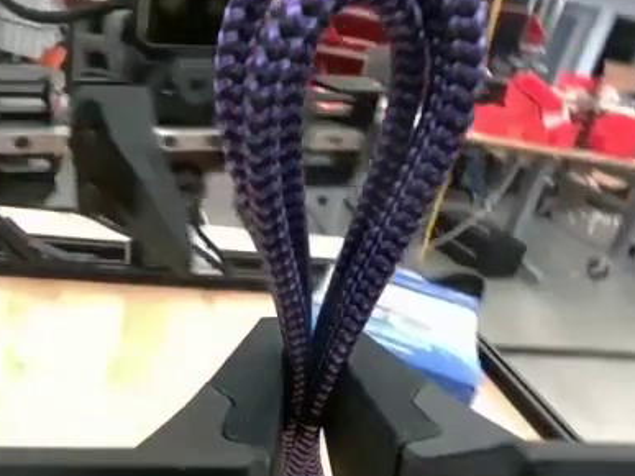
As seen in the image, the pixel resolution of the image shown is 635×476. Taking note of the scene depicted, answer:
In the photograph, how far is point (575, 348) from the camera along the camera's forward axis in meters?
2.39

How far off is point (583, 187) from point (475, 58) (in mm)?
4423

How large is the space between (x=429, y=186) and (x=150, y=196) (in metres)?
0.13

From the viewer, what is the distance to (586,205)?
4119mm

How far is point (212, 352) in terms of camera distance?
503 millimetres

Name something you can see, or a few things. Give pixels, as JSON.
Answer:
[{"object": "purple cable", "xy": [345, 146]}]

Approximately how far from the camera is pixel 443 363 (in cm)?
46.5

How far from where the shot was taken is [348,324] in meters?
0.08

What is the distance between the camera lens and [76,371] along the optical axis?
0.43 meters

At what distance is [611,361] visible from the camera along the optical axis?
2364 millimetres

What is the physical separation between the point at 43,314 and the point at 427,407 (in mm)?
504

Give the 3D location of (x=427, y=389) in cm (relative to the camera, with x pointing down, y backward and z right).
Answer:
(2.0, -7.4, 1.4)

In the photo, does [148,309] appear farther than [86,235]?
No

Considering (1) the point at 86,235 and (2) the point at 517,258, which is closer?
(1) the point at 86,235

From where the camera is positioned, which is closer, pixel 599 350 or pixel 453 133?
pixel 453 133

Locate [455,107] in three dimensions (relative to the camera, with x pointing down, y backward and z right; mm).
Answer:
(-17, -72, 17)

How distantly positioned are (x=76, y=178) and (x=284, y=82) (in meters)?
0.17

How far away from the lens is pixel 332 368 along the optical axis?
0.08m
